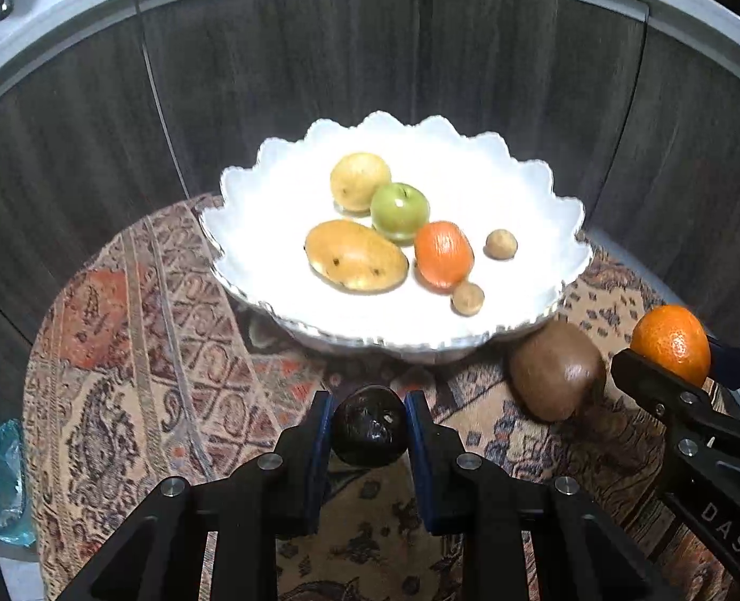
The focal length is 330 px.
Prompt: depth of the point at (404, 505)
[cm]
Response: It's roughly 14.6 cm from the lens.

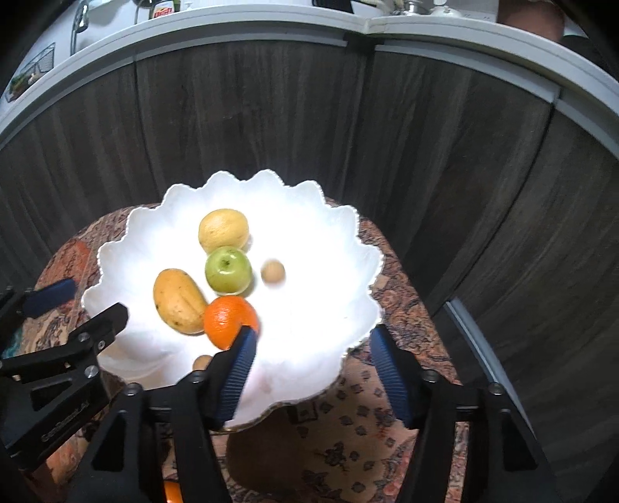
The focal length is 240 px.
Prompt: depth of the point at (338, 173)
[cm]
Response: It's roughly 55.6 cm from the lens.

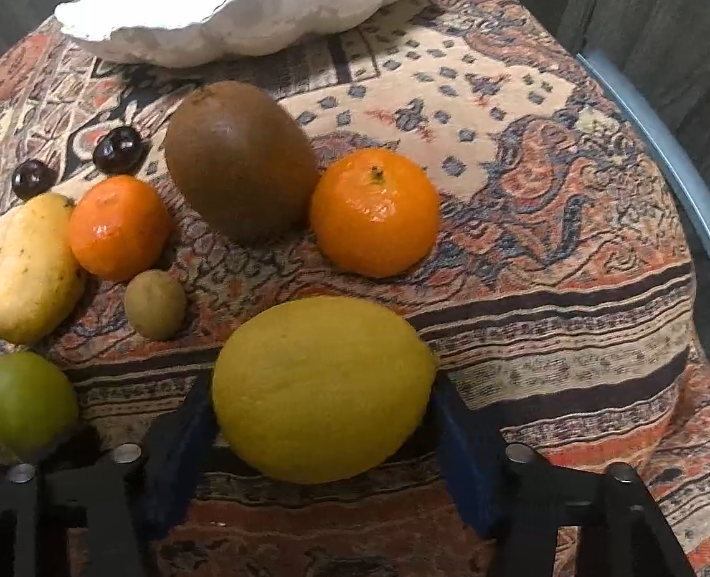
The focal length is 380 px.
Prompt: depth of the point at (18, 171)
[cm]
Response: It's roughly 15.6 cm from the lens.

